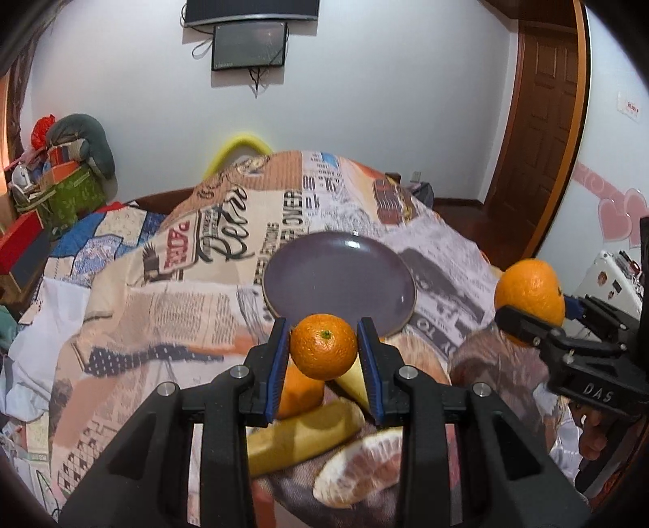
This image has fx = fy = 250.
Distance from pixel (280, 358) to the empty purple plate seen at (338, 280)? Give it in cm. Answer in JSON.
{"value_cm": 24.4}
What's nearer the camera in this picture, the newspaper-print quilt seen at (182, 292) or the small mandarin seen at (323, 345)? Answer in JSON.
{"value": "small mandarin"}
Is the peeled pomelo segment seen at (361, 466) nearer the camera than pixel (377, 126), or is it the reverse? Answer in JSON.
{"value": "peeled pomelo segment seen at (361, 466)"}
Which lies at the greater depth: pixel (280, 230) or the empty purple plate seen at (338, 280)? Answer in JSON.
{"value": "pixel (280, 230)"}
